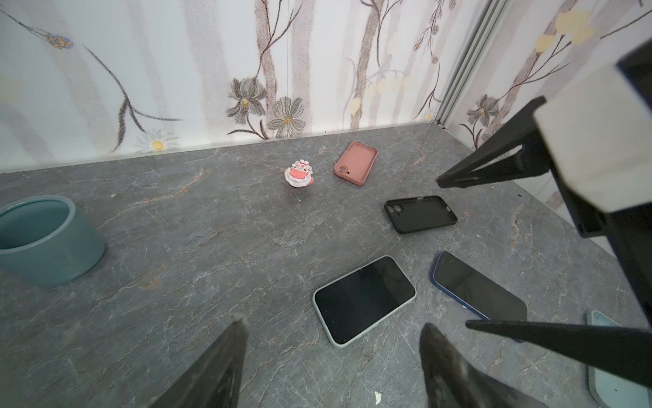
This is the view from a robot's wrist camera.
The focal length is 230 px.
- Does a leftward translation of the gripper move it away from the phone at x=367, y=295? Reply YES or NO.
- YES
- Do the jaws appear to the left of the small pink-and-white figurine? Reply YES or NO.
- NO
- If the robot picked up the phone and carried it over to the small pink-and-white figurine, would it move up or down in the image?
- up
